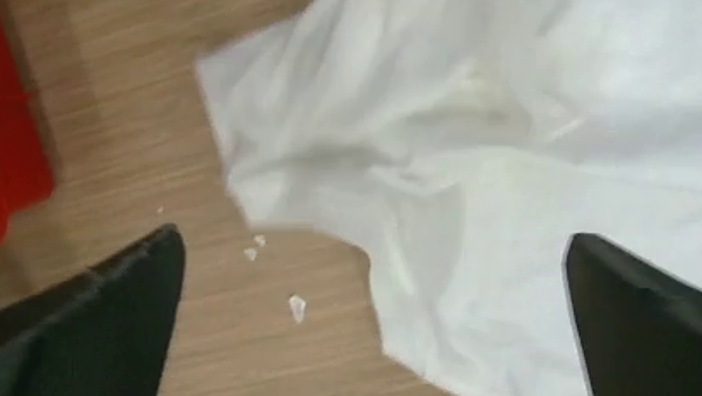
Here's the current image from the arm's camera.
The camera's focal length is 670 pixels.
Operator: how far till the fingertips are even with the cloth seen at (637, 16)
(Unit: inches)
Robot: 7.4
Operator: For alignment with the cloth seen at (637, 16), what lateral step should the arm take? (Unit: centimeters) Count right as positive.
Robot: 12.6
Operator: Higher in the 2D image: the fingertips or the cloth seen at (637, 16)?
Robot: the cloth seen at (637, 16)
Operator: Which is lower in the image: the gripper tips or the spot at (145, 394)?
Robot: the spot at (145, 394)
